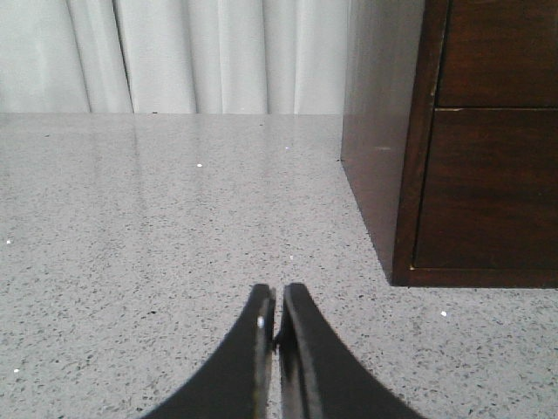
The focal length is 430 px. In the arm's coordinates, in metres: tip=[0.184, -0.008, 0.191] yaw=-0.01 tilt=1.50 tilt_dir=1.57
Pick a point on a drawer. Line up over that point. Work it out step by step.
Drawer: pixel (489, 216)
Where the gripper would land: below the image
Offset right in the image ≈ 0.125 m
Offset up in the image ≈ 0.133 m
Image right, in the arm's axes = (cos(yaw), sin(yaw)) = (cos(-0.01), sin(-0.01)) = (1.000, -0.010)
Image up, in the arm's axes = (-sin(yaw), cos(yaw)) = (0.010, 1.000)
Move = offset right * image right + offset up * image up = 0.125 * (1.000, -0.010) + 0.133 * (0.010, 1.000) = (0.126, 0.132) m
Target = tip + move = (0.184, -0.008) + (0.126, 0.132) = (0.310, 0.124) m
Distance to move = sqrt(0.126^2 + 0.132^2) = 0.182 m
Lined up already (within 0.02 m)? 0.182 >= 0.02, so no
